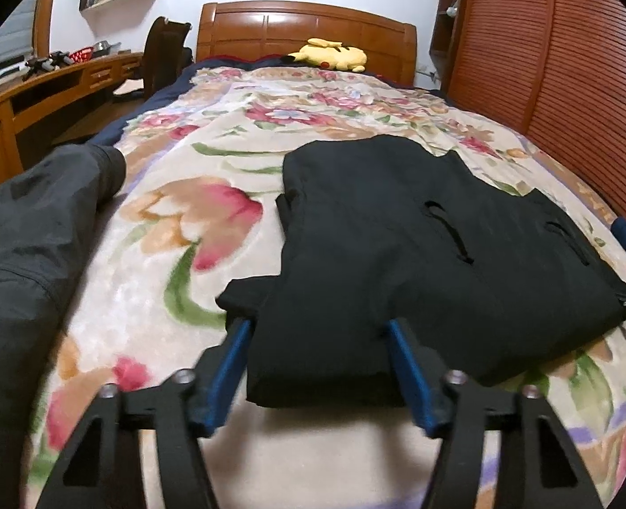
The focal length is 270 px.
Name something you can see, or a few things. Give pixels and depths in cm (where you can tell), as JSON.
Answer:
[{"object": "floral blanket", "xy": [180, 233], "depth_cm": 22.0}, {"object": "wooden headboard", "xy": [282, 28], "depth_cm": 122.5}, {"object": "black folded jacket", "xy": [416, 260], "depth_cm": 14.4}, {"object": "yellow plush toy", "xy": [331, 56], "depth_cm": 121.5}, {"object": "dark grey garment", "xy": [28, 242]}]

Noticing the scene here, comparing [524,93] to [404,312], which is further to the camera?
[524,93]

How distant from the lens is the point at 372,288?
123mm

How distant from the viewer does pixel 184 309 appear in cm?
16.6

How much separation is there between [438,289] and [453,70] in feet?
5.738

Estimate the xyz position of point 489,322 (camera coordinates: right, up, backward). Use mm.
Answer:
(96, -37, -124)

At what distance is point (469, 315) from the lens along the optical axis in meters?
0.125

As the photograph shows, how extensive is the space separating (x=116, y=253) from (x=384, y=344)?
21.9cm

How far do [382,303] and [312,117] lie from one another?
53.8cm

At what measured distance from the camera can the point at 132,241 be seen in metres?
0.206

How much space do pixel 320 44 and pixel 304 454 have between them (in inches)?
66.60

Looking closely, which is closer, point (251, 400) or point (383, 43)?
point (251, 400)

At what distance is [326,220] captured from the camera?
0.157 meters

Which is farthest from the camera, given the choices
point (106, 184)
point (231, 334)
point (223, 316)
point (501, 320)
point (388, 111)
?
point (388, 111)

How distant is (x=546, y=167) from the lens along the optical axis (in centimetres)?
54.7

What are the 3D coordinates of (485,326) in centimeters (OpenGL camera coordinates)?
(9.3, -3.8, -12.3)

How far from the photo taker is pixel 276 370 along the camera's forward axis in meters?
0.096

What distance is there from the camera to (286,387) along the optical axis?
0.098 metres
